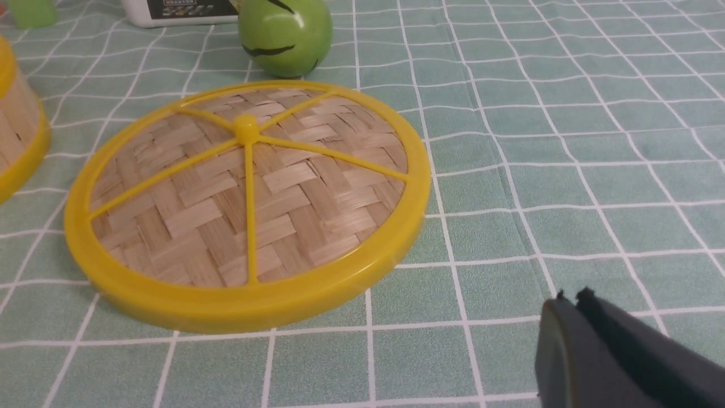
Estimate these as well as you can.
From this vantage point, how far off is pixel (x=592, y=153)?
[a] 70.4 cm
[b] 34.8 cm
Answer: b
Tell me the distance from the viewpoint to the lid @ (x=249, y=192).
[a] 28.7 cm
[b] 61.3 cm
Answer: a
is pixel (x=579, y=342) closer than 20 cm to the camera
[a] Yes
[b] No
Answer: a
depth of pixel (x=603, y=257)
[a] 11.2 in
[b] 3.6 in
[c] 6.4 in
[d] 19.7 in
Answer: a
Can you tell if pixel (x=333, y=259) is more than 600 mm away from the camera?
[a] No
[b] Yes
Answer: a
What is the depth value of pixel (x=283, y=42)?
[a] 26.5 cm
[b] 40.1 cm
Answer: b
